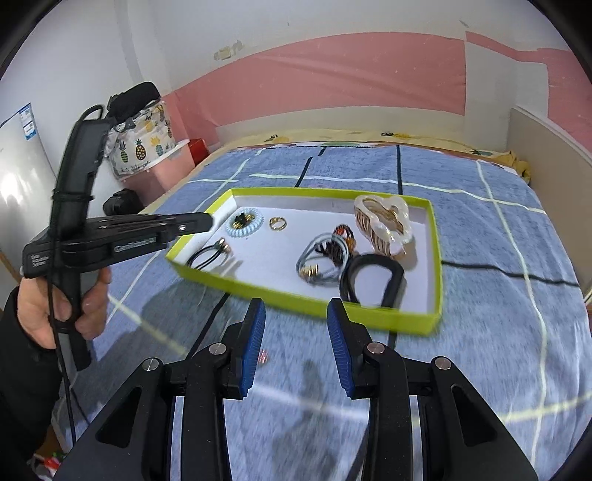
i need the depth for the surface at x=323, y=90 The surface at x=323, y=90 sits about 1097mm away.
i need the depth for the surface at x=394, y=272 The surface at x=394, y=272 sits about 186mm away.
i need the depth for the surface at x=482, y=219 The surface at x=482, y=219 sits about 228mm away.
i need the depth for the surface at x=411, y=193 The surface at x=411, y=193 sits about 292mm away.
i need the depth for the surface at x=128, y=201 The surface at x=128, y=201 sits about 1201mm away.
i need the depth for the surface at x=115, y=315 The surface at x=115, y=315 sits about 226mm away.
